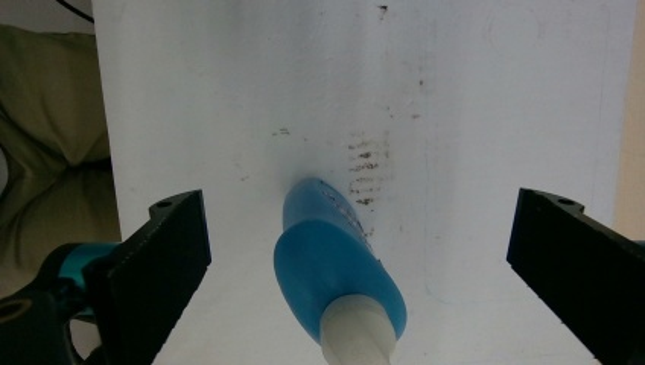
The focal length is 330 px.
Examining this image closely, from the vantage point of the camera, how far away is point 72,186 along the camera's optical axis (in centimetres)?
45.0

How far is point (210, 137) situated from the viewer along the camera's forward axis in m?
0.308

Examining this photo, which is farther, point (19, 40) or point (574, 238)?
point (19, 40)

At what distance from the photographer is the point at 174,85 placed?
0.299 m

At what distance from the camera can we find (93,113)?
0.416 m

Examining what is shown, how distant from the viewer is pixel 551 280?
8.4 centimetres

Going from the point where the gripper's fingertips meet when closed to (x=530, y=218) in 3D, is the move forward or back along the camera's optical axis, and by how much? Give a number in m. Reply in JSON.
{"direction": "back", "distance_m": 0.021}

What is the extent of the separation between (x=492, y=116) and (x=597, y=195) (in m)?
0.144

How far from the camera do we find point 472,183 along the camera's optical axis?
330mm

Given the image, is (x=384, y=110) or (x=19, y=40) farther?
(x=19, y=40)

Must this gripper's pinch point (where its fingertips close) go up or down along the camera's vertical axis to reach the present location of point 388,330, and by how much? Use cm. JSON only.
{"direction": "down", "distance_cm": 5.6}

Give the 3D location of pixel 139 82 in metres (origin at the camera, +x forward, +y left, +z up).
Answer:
(0.297, 0.165, 0.090)

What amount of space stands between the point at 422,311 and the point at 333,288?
0.236 m

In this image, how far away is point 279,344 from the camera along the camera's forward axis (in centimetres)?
34.4

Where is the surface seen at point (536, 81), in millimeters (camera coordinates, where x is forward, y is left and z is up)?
(318, -208, 98)

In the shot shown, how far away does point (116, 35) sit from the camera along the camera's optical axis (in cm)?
29.0

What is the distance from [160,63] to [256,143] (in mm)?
111

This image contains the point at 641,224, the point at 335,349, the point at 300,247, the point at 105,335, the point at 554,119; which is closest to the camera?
the point at 105,335

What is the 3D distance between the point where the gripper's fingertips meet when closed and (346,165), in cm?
20.9

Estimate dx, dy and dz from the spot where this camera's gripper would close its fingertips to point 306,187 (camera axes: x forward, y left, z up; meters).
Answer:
(0.163, 0.022, 0.002)

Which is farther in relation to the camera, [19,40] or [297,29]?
[19,40]

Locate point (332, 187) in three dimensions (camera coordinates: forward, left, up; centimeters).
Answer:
(31.1, -1.0, -0.6)

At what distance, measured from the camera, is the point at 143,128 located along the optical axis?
0.303 metres

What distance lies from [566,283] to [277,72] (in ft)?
0.901

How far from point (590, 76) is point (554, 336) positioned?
10.94 inches

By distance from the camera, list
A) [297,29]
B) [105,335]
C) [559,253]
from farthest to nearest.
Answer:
[297,29]
[559,253]
[105,335]

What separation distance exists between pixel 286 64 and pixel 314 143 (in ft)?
0.250
